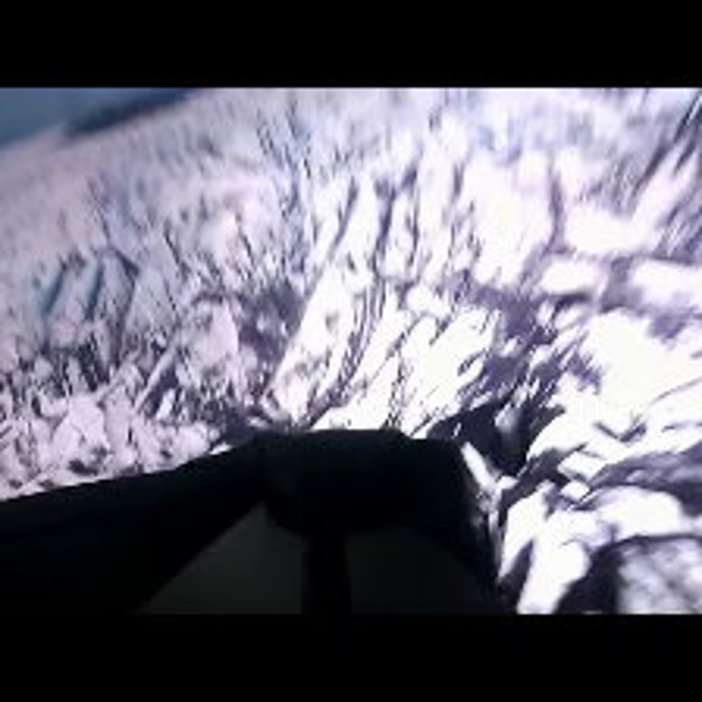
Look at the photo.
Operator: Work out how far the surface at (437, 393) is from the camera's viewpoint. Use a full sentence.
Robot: The distance from the camera to the surface at (437, 393) is 44.5 centimetres.
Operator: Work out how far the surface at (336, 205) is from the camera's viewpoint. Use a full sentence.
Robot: The distance from the camera to the surface at (336, 205) is 48.7 centimetres.
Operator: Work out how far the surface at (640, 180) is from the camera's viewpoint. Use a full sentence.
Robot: The distance from the camera to the surface at (640, 180) is 40.9 centimetres.
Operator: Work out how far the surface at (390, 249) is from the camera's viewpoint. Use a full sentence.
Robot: The distance from the camera to the surface at (390, 249) is 47.0 centimetres.
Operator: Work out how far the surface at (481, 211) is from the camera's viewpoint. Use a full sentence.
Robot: The distance from the camera to the surface at (481, 211) is 45.1 centimetres.
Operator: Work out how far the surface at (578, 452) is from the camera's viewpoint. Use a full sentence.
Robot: The distance from the camera to the surface at (578, 452) is 39.8 centimetres.
